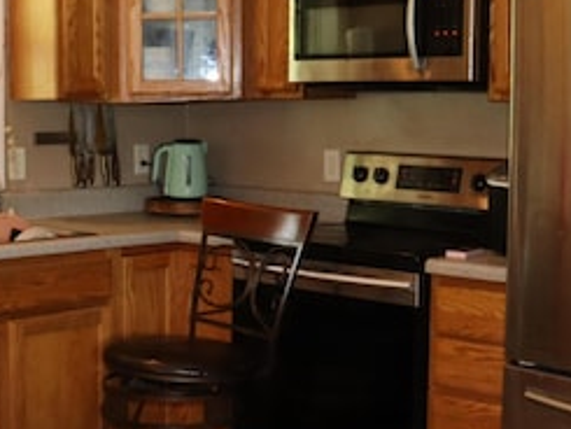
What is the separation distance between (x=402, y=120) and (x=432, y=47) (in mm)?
588

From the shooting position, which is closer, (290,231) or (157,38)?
(290,231)

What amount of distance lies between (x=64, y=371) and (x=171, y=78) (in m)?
1.10

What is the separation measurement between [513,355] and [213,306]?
47.9 inches

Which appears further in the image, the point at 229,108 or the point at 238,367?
the point at 229,108

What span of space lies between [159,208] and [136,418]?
124 cm

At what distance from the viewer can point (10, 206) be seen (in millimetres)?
4529

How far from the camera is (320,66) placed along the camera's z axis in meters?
4.17

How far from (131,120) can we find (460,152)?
1379mm

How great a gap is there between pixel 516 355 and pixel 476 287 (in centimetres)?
29

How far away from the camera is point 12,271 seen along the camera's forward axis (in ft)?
12.6

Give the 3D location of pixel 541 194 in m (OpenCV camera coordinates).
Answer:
(0.62, -0.05, 3.21)

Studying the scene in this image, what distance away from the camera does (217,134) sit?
5.09m

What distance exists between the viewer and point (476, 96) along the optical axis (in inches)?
166

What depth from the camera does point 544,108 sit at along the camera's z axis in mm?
3211

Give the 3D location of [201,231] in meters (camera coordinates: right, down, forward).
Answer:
(-0.27, 0.06, 4.13)

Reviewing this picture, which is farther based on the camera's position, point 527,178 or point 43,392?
point 43,392

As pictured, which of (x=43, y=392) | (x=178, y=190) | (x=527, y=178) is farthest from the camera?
(x=178, y=190)

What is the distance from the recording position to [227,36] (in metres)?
4.42

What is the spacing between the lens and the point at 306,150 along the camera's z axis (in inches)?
187

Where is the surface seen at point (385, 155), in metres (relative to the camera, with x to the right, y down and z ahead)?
(0.33, -0.20, 4.40)

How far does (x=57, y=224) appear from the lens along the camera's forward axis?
4.47 metres

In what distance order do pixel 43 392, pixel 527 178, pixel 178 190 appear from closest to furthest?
1. pixel 527 178
2. pixel 43 392
3. pixel 178 190
